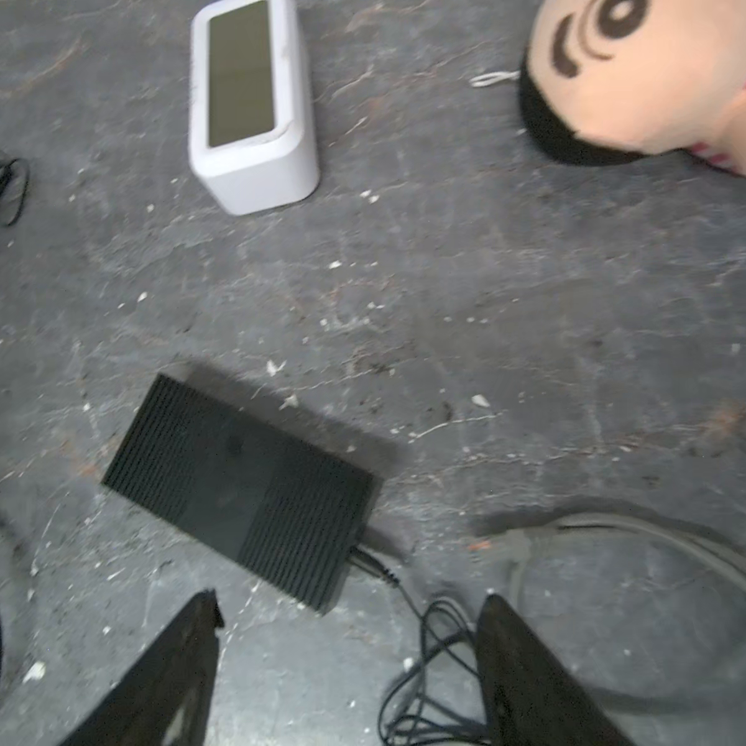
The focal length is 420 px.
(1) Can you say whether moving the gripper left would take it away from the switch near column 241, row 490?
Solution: no
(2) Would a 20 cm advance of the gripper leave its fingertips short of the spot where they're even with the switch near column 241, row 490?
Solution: no
